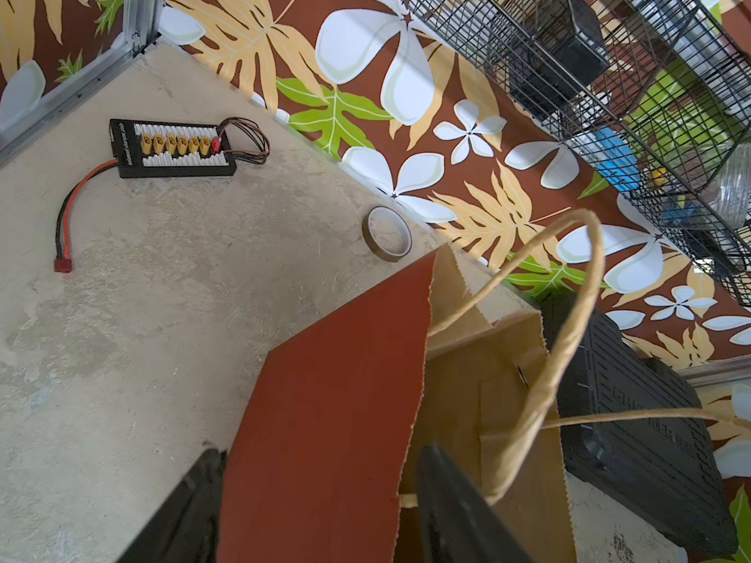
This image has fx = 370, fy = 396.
L/R offset from the gripper to the black connector board at pixel (142, 149) (metres; count right as positive) ... -0.22
TCP to the bag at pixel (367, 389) along tool axis (metres) ... 0.09
the bag offset left or right of the gripper (metres; count right as positive) ... 0.02
fingertip approach distance the black connector board at pixel (142, 149) (metres) ... 0.38
